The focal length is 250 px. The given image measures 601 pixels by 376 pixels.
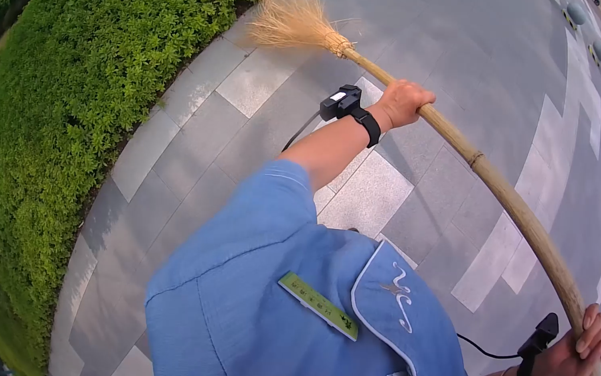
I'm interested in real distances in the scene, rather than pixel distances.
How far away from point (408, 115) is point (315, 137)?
6.54 inches

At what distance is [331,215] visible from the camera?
1.256m

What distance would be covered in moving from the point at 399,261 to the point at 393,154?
1.107 meters

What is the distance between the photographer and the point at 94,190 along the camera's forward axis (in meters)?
1.411

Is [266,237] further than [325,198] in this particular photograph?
No

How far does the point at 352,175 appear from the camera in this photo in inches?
49.75

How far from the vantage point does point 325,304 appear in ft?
0.544

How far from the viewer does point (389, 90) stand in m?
0.374

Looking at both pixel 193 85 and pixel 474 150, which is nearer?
pixel 474 150

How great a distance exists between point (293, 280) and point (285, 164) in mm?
148

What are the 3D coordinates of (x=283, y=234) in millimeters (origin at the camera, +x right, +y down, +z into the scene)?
(-12, 33, 171)

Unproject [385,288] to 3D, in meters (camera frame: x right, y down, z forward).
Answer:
(0.075, 0.089, 0.196)

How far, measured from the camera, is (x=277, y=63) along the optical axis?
4.341 feet

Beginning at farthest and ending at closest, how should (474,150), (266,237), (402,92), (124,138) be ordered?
(124,138), (402,92), (474,150), (266,237)

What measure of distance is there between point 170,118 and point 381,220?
4.522 ft

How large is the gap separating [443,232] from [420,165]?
42.0 cm

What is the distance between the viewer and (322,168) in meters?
0.310

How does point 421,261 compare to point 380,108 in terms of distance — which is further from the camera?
point 421,261

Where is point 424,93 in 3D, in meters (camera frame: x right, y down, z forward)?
(0.197, -0.147, 0.336)

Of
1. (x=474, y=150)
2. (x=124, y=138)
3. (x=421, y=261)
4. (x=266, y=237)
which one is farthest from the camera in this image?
(x=124, y=138)

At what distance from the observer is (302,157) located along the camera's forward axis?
0.299 meters

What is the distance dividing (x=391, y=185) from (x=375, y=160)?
0.162m

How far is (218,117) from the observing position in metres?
1.324
